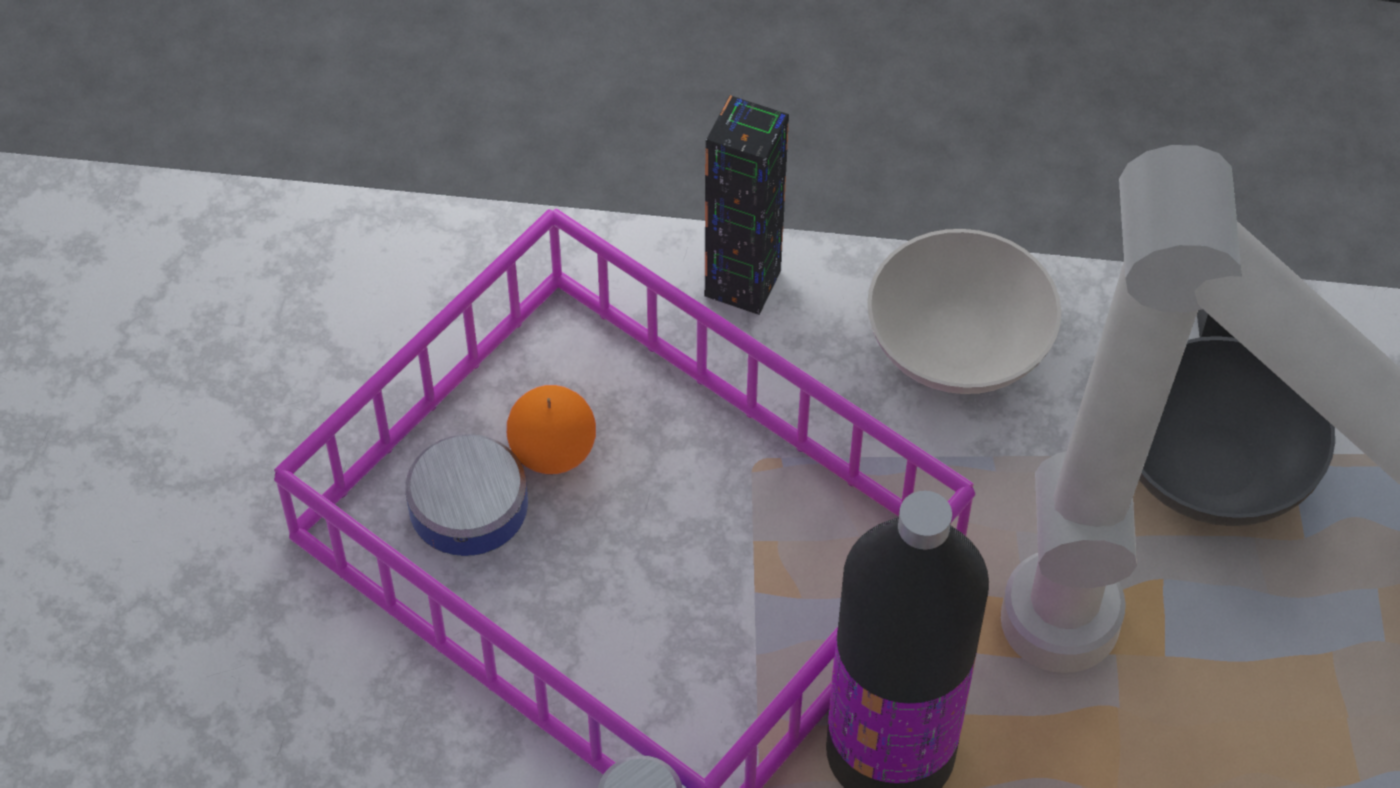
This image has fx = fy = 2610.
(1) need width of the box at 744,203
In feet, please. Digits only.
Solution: 0.2
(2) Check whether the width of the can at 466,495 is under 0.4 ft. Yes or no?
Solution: yes
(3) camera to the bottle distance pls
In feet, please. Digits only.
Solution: 5.1
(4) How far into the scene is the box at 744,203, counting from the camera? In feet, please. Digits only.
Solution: 6.1
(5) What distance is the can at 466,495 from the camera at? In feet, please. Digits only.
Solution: 6.0
